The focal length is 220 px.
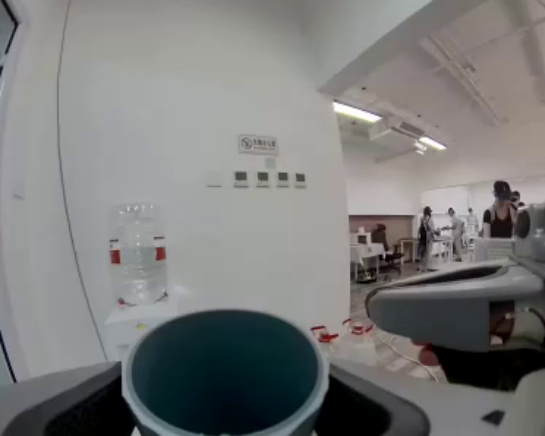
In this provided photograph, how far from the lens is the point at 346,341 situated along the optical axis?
1278mm

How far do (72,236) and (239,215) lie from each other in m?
0.894

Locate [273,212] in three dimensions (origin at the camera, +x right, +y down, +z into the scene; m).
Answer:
(0.005, -0.031, 1.345)

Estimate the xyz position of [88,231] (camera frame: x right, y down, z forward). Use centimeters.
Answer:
(-88.1, 4.4, 83.7)

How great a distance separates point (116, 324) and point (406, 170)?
7.165 m

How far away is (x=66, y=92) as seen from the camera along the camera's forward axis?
0.817 m

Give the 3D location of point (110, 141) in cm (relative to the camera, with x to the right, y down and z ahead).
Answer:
(-80.7, -43.0, 93.1)

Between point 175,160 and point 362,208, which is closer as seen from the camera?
point 175,160

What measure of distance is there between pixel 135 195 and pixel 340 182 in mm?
1354

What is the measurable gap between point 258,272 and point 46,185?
1.257 m

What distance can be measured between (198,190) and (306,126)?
903 millimetres

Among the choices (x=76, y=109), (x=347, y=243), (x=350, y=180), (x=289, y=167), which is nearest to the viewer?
(x=76, y=109)

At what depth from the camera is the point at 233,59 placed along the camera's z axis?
1.337m

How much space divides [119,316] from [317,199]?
52.43 inches

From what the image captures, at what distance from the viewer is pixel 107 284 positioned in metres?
0.852

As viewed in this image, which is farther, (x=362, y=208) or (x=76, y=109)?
(x=362, y=208)

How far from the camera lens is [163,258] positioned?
862mm

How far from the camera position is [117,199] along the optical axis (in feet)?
3.042

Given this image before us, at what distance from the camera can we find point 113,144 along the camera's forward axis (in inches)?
36.90

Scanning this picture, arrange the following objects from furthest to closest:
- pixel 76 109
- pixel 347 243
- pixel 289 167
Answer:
1. pixel 347 243
2. pixel 289 167
3. pixel 76 109

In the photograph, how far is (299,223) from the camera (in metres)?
1.430

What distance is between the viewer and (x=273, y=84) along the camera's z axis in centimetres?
145.8
